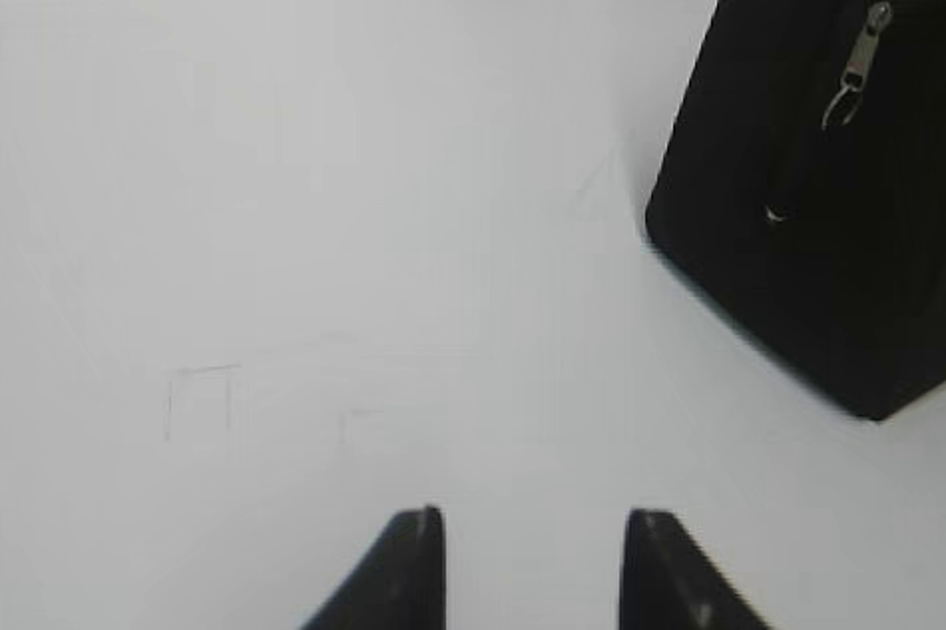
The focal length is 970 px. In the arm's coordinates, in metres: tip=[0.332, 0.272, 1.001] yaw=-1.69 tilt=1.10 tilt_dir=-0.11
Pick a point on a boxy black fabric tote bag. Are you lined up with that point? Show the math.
Boxy black fabric tote bag: pixel (907, 160)
Spot straight below the gripper: below the image
Error right in the image ≈ 0.130 m
Error up in the image ≈ 0.217 m
Image right, in the arm's axes = (cos(yaw), sin(yaw)) = (cos(-1.69), sin(-1.69)) = (-0.119, -0.993)
Image up, in the arm's axes = (-sin(yaw), cos(yaw)) = (0.993, -0.119)
Move = error right × image right + error up × image up = 0.130 × (-0.119, -0.993) + 0.217 × (0.993, -0.119) = (0.200, -0.155) m
Goal = tip + move = (0.332, 0.272) + (0.200, -0.155) = (0.532, 0.117) m
Distance to move = √(0.200² + (-0.155)²) = 0.253 m
Lined up (within 0.02 m)? 0.253 ≥ 0.02, so no
